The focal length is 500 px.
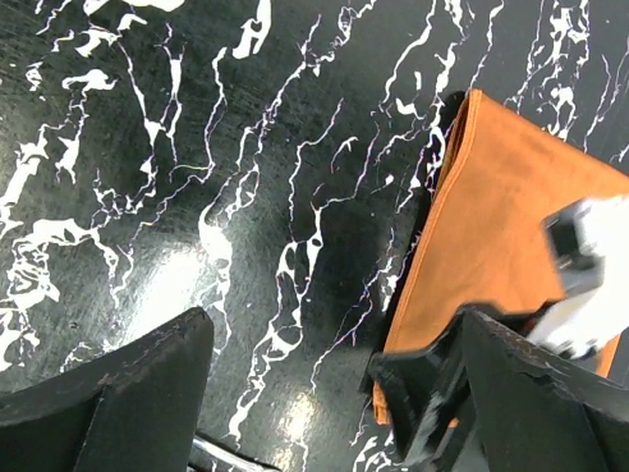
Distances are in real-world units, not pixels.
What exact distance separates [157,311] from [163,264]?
27mm

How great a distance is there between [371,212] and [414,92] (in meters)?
0.085

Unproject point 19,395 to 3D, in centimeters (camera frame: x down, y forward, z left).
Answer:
(2.6, 8.4, 4.8)

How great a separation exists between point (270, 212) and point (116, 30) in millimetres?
123

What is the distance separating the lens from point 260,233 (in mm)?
303

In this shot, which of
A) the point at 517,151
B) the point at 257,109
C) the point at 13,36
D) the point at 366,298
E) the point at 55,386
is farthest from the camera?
the point at 517,151

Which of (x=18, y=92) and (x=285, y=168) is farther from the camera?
(x=285, y=168)

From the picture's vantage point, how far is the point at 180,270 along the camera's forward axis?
28.8 cm

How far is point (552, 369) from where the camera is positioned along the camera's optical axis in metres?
0.095

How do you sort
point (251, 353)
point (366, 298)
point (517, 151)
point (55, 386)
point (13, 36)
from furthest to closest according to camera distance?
point (517, 151)
point (366, 298)
point (251, 353)
point (13, 36)
point (55, 386)

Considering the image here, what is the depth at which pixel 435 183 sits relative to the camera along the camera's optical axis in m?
0.349

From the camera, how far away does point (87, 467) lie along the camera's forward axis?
0.078 metres

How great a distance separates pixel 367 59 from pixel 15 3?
0.606 ft

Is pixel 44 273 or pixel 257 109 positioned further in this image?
pixel 257 109

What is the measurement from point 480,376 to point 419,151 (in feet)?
0.767

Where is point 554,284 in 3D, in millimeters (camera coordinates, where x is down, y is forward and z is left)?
(42, 415, -207)

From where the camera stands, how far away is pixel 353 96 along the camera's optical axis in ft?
1.030

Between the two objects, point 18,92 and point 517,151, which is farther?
point 517,151

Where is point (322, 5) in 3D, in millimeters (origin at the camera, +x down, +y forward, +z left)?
(-135, 297, -5)

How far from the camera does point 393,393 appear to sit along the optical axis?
0.944 feet

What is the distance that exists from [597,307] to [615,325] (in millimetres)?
23

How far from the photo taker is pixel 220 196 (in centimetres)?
29.0

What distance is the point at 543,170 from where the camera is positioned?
38.5 centimetres
